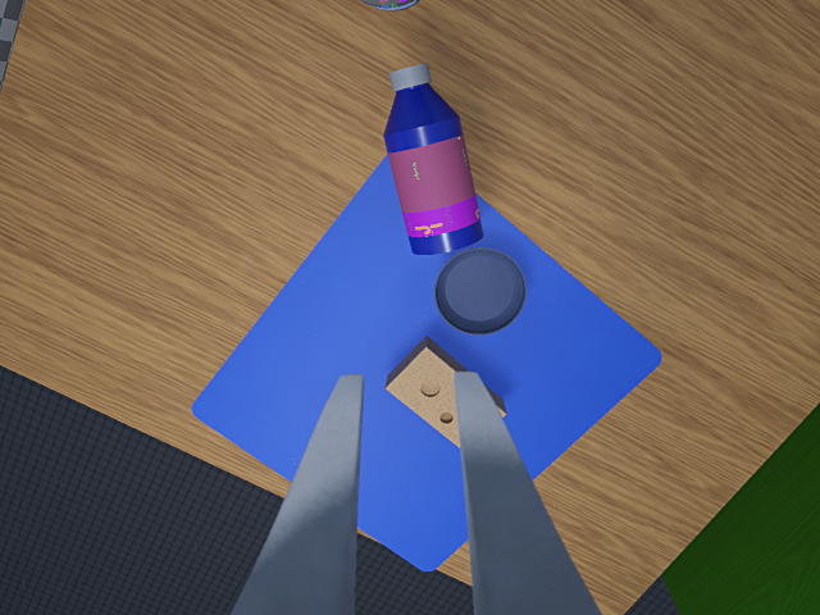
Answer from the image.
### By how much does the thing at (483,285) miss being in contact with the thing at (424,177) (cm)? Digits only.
1.3

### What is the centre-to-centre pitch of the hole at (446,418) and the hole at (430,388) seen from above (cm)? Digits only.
3.4

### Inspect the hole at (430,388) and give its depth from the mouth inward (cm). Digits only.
0.5

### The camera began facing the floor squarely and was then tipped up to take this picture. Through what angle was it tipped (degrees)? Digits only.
20

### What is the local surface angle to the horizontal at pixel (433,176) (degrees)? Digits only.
3

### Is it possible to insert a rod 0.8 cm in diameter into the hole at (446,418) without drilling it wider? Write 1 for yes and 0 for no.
1

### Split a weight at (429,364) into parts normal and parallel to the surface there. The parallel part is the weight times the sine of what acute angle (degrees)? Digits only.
0

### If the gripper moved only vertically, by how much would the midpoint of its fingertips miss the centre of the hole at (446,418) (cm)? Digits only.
21.3

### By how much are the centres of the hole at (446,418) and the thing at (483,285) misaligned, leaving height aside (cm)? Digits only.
12.1

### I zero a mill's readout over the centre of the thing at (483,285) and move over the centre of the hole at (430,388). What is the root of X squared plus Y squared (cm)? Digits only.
9.7

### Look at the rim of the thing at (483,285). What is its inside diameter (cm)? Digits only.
7.8

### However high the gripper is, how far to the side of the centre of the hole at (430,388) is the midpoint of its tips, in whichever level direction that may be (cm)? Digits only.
18.2

